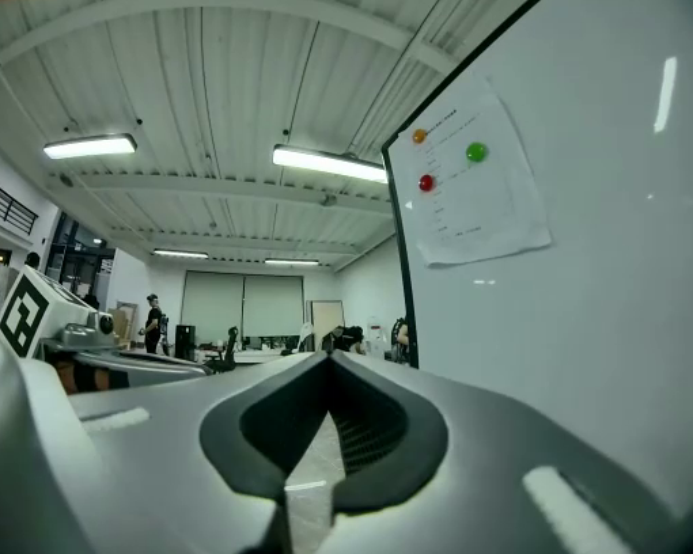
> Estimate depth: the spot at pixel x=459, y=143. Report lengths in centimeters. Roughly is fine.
27
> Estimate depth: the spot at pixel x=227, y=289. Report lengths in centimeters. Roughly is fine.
416
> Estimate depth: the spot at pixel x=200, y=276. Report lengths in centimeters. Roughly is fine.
401
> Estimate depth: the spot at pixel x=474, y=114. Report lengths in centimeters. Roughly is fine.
24
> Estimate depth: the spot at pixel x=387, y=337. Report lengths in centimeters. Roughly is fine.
352
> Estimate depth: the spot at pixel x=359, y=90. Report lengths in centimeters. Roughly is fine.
119
